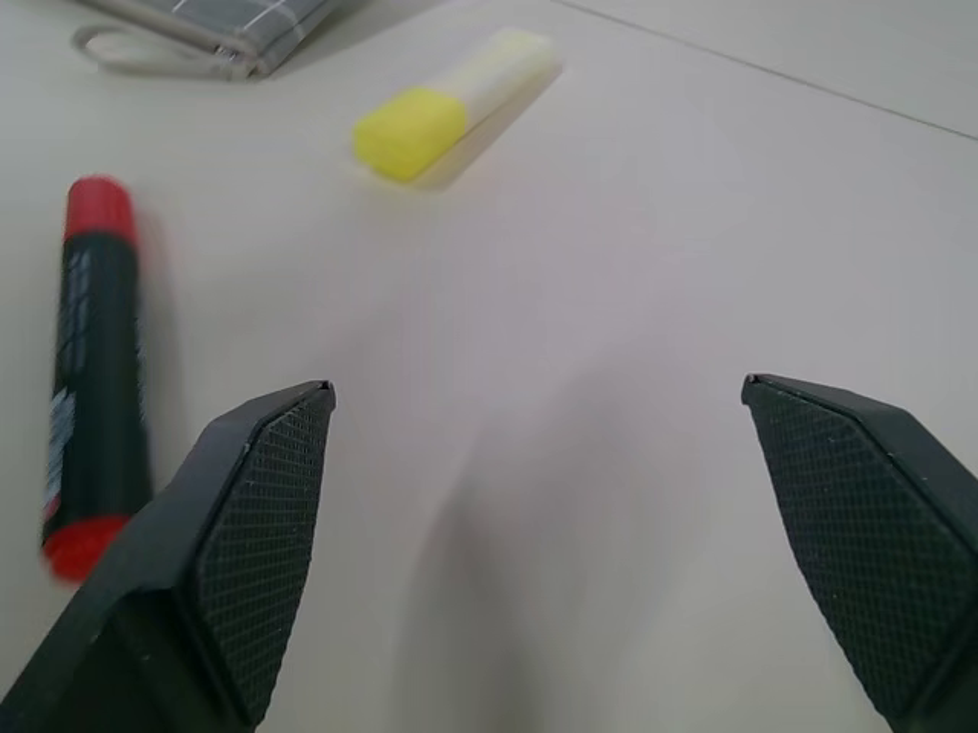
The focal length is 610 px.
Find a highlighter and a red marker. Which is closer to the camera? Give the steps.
Highlighter: pixel (451, 103), depth ≈ 20.8 cm
Red marker: pixel (90, 368), depth ≈ 12.8 cm
Depths: 12.8 < 20.8
Answer: red marker
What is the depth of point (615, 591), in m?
0.122
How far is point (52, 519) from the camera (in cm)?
10.8
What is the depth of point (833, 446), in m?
0.077
